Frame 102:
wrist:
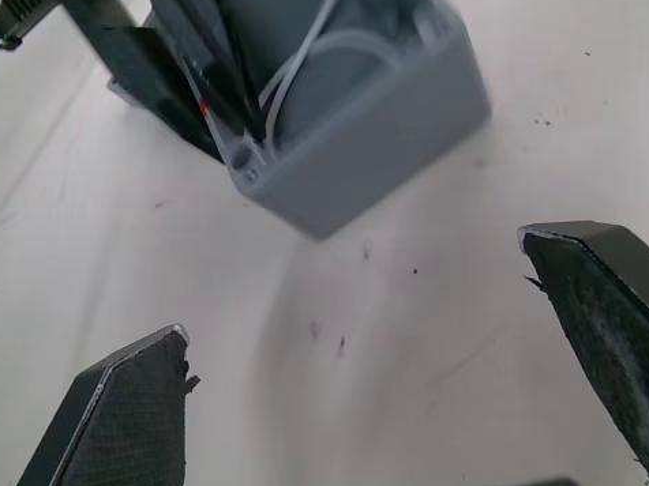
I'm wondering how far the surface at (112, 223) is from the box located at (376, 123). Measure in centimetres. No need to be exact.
Around 12 cm, point to point.
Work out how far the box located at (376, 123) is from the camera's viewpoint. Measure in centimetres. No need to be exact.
Somewhere near 14 cm.
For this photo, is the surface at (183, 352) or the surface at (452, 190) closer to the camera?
The closer one is the surface at (183, 352).
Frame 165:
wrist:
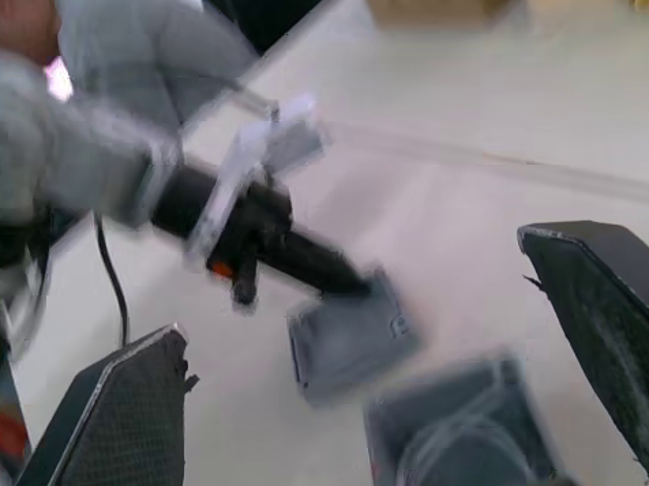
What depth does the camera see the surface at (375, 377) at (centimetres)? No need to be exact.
That's 29 cm.
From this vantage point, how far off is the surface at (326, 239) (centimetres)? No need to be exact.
38 cm, roughly.
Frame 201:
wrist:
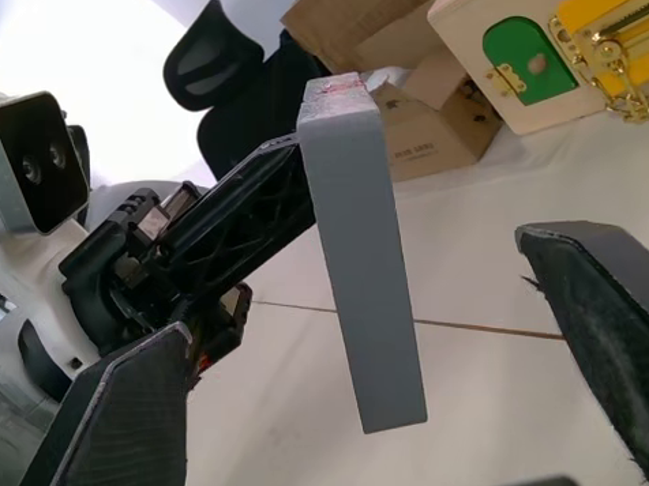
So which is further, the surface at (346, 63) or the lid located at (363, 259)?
The surface at (346, 63) lies farther out.
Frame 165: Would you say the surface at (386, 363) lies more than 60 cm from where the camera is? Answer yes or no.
No
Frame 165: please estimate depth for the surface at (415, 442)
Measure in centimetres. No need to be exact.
Its depth is about 25 cm.
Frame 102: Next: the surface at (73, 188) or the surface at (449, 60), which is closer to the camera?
The closer one is the surface at (449, 60).
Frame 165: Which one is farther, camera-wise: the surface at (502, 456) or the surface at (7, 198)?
The surface at (7, 198) is deeper.
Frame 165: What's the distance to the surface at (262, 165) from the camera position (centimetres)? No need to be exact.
The depth is 31 cm.
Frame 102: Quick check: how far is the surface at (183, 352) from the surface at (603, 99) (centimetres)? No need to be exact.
It's about 14 cm.
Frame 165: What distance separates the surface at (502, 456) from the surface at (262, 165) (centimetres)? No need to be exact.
About 20 cm.
